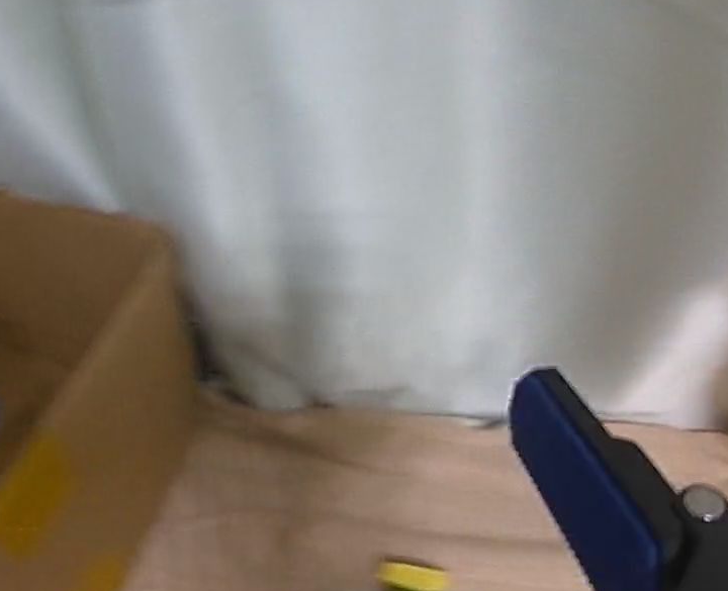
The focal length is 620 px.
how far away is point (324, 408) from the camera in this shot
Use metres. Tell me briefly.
Point (324, 408) has a depth from the camera of 0.397 metres.
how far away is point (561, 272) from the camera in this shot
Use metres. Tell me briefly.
Point (561, 272) has a depth from the camera of 0.311 metres.
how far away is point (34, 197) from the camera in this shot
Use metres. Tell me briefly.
Point (34, 197) has a depth from the camera of 0.324 metres.
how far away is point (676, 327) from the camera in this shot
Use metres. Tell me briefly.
Point (676, 327) has a depth from the camera of 0.293 metres.
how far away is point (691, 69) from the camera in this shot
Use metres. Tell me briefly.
Point (691, 69) has a depth from the camera of 0.203 metres.
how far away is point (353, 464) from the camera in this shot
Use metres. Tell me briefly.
Point (353, 464) has a depth from the camera of 0.388 metres.
